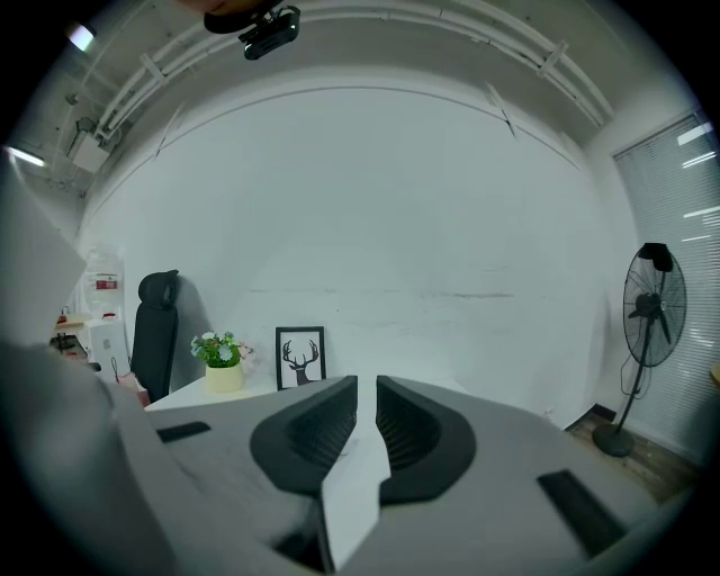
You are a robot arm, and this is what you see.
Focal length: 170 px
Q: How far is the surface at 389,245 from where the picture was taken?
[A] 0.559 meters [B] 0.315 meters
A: A
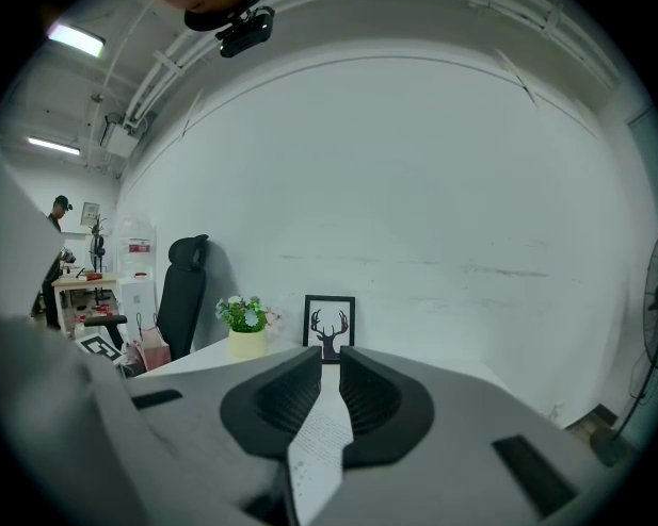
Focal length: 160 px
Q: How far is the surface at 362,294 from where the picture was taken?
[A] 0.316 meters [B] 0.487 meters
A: B
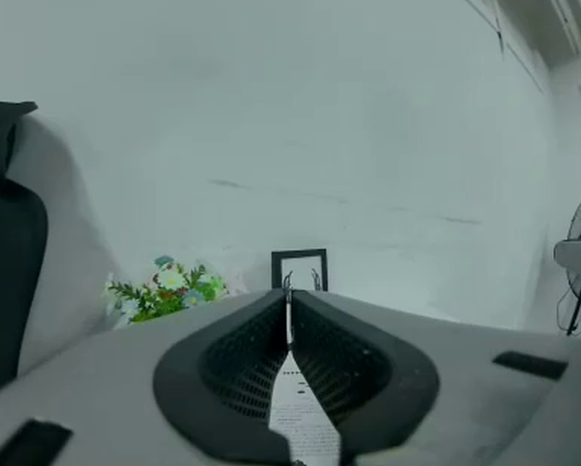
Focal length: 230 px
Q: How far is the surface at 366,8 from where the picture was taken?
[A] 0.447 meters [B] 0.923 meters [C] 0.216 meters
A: A
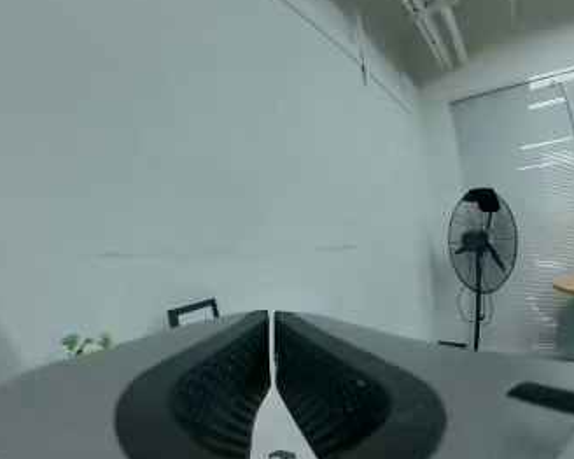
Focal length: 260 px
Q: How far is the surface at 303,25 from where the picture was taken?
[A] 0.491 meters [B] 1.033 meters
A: B
